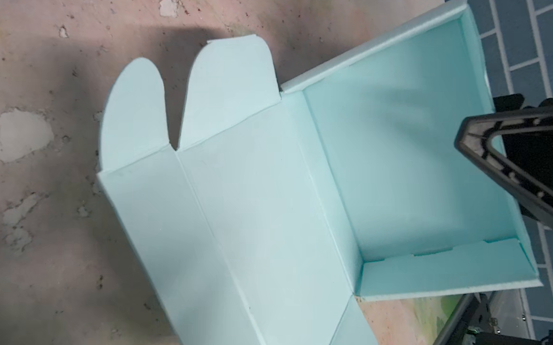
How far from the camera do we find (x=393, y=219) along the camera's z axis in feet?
0.816

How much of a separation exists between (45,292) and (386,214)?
218 millimetres

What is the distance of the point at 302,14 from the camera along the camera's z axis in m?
0.272

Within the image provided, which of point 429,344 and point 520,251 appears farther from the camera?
point 429,344

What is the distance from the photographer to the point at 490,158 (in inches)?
7.28

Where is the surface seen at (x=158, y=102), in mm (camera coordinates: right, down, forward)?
(-44, -24, 113)

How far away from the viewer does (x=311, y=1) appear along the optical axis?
0.286 meters

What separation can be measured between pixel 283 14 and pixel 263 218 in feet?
0.514

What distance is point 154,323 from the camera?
13.9 centimetres

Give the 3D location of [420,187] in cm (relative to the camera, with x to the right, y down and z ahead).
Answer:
(9.5, 1.1, 23.5)

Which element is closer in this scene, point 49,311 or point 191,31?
point 49,311

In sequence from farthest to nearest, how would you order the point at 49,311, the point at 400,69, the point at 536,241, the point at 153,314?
the point at 536,241 > the point at 400,69 > the point at 153,314 > the point at 49,311

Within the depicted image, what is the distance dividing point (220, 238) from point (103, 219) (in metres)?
0.053

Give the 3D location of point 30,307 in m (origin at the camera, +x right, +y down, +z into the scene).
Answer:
(-0.093, 0.047, 0.105)

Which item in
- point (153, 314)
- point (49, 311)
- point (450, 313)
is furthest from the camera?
point (450, 313)

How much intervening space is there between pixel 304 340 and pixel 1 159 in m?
0.170

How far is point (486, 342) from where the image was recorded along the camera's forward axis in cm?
38.3

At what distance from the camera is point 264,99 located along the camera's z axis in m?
0.191

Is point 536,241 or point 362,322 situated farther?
point 536,241

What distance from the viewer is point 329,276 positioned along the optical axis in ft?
0.722

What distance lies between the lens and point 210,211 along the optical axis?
0.144 meters

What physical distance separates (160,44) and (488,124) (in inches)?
6.78

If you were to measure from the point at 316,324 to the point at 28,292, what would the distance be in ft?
0.502
